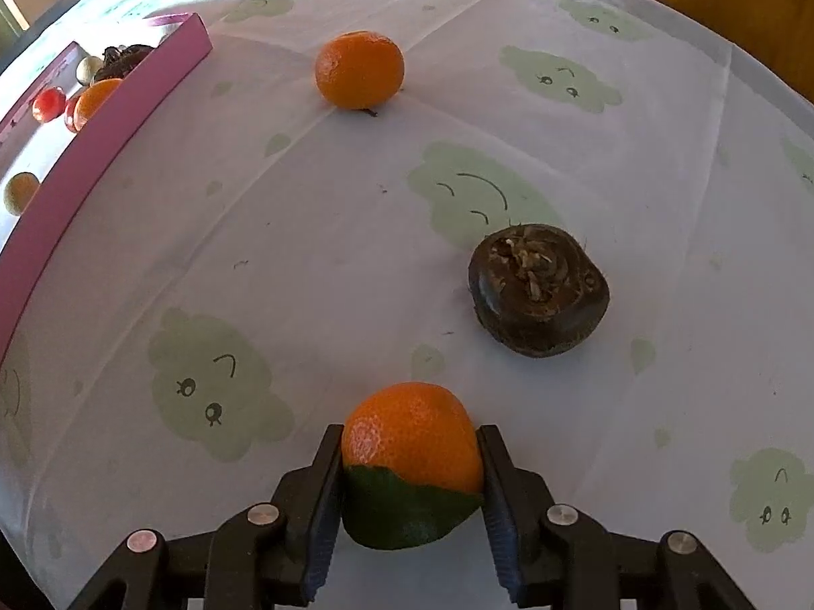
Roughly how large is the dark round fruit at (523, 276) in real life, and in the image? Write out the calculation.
Real span ≈ 4.4 cm
Edge pixels: (490, 234), (577, 344)
Apparent span = √((577 − 490)² + (344 − 234)²) = 140 px
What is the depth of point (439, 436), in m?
0.097
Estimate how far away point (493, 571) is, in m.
0.111
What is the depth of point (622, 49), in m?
0.187
